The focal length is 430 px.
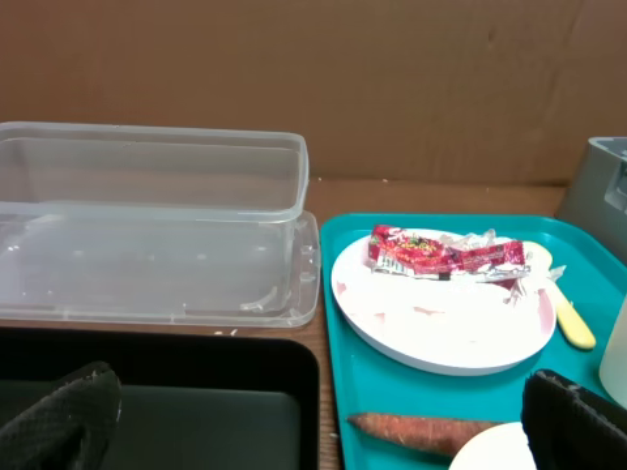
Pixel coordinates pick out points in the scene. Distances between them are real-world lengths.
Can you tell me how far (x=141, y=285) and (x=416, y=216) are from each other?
0.982 ft

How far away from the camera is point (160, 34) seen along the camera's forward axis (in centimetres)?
53.1

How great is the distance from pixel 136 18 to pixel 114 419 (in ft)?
1.815

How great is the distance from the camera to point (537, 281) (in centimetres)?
34.9

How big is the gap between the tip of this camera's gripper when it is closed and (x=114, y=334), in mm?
227

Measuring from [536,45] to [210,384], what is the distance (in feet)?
1.797

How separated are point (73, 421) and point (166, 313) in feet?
0.919

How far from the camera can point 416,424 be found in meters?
0.247

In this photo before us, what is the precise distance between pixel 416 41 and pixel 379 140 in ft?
0.440

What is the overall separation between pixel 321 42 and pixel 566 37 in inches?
12.16

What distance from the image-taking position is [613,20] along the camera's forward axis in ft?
1.685

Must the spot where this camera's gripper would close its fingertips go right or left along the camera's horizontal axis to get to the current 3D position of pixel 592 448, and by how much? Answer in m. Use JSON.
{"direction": "right", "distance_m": 0.047}

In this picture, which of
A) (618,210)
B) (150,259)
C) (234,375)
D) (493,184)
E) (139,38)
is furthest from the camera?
(493,184)

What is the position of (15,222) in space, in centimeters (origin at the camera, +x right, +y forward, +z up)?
(-21.2, 30.3, 0.9)

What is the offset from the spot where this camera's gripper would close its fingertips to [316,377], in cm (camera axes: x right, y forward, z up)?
(0.1, 17.1, -5.6)

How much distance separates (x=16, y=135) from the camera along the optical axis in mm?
438

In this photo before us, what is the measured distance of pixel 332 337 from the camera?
0.318 metres

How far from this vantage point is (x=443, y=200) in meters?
0.570

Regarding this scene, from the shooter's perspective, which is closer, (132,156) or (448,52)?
(132,156)

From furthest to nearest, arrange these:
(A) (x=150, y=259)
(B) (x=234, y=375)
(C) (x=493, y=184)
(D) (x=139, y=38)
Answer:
(C) (x=493, y=184), (D) (x=139, y=38), (A) (x=150, y=259), (B) (x=234, y=375)

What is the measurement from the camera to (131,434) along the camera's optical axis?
10.21 inches

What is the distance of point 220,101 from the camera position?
0.572m

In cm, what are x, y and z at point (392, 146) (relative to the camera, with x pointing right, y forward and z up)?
(11.2, 60.0, 12.5)

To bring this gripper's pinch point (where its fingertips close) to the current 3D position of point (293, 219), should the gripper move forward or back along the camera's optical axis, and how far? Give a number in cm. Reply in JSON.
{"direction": "forward", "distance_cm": 20.1}

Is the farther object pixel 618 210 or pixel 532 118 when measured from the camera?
pixel 532 118

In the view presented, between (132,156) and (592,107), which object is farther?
(592,107)

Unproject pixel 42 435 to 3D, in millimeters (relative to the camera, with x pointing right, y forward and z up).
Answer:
(-45, 71, -34)
